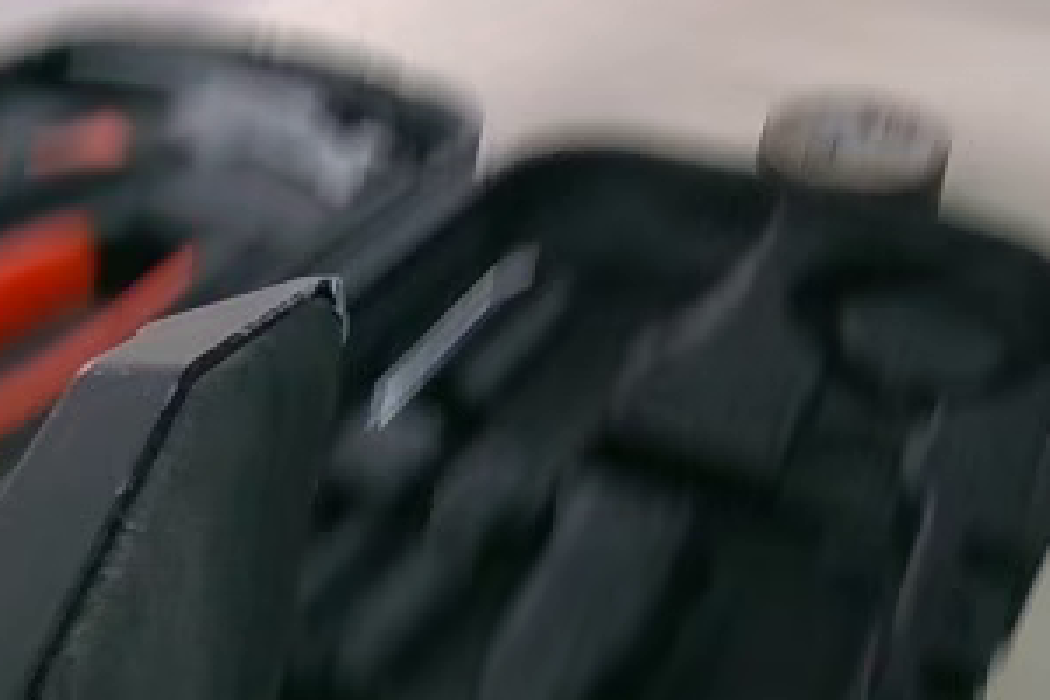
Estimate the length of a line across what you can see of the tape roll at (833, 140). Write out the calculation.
True size ~ 5.0 cm
Endpoints: (766, 131), (946, 157)
Size in pixels = sqrt((946 - 766)**2 + (157 - 131)**2) = 182 px
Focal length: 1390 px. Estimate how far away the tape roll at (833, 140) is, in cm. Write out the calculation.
Depth = focal length * true size / size in pixels = 1390 * 5.0 / 182 = 38.2 cm
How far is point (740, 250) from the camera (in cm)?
31.7
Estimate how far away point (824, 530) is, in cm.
24.4
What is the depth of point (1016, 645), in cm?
24.0
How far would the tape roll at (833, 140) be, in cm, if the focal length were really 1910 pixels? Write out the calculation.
Depth = focal length * true size / size in pixels = 1910 * 5.0 / 182 = 52.5 cm
